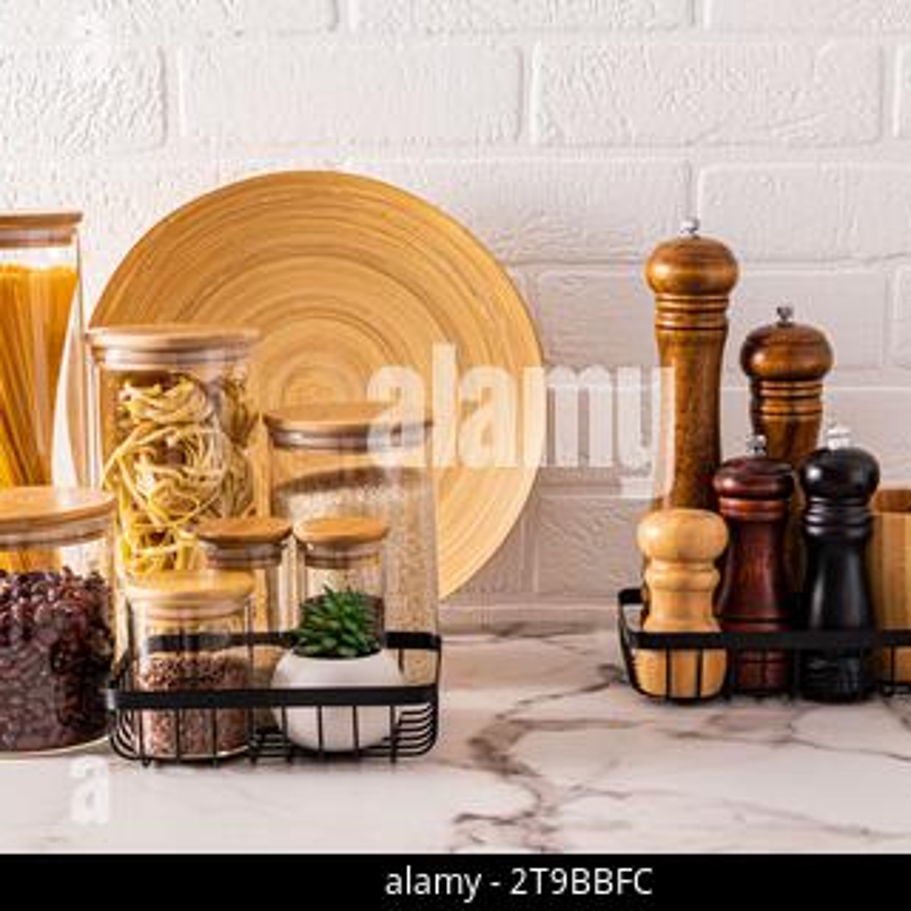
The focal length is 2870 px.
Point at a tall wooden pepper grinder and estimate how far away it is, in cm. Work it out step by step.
Pixel: (693, 357)
Edge pixels: (690, 508), (693, 220)
Apparent size = √((693 - 690)² + (508 - 220)²) = 288 px
True size ≈ 20.4 cm
Depth = focal length · true size / apparent size = 2870 · 20.4 / 288 = 203.3 cm
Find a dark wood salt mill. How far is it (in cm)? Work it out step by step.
Pixel: (787, 405)
Edge pixels: (784, 308), (795, 593)
Apparent size = √((795 - 784)² + (593 - 308)²) = 285 px
True size ≈ 20.2 cm
Depth = focal length · true size / apparent size = 2870 · 20.2 / 285 = 203.4 cm
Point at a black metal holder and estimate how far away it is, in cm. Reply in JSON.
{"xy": [798, 656], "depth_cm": 198.8}
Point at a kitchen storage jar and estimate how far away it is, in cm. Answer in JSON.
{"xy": [4, 345], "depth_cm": 201.0}
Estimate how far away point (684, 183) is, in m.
2.19
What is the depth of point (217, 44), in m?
2.17
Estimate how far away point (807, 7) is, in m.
2.17
